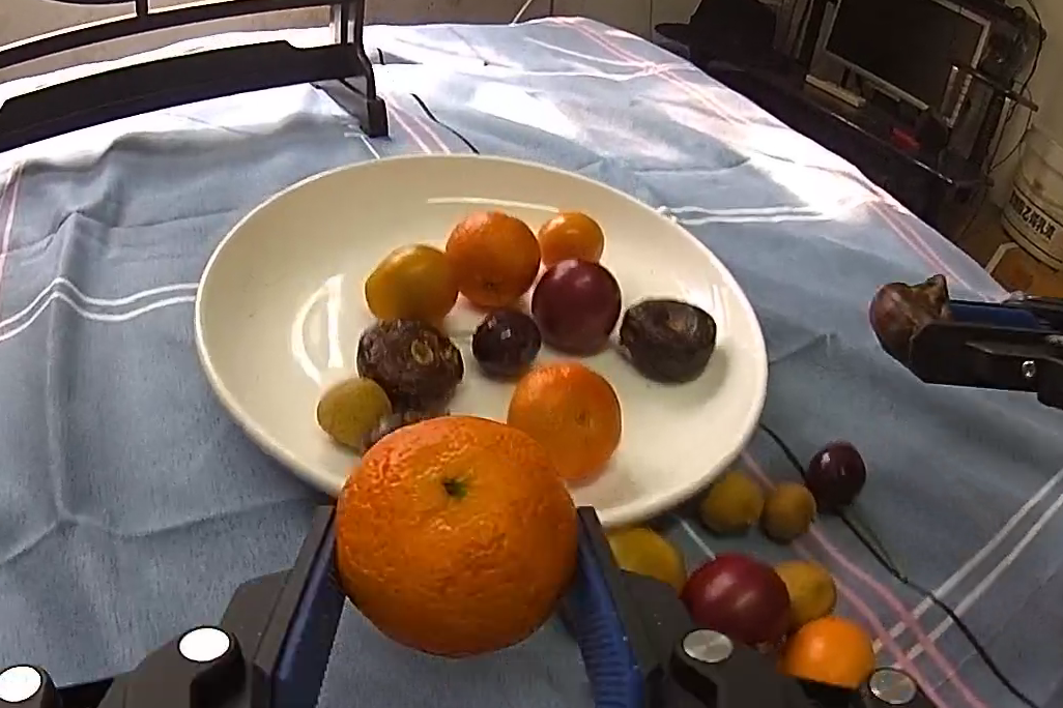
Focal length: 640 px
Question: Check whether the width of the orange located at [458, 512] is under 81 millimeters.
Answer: yes

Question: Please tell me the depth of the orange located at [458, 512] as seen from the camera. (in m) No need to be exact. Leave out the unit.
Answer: 0.10

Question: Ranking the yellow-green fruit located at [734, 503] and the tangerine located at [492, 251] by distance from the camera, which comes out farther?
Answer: tangerine

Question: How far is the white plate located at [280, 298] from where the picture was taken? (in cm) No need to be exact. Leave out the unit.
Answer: 30

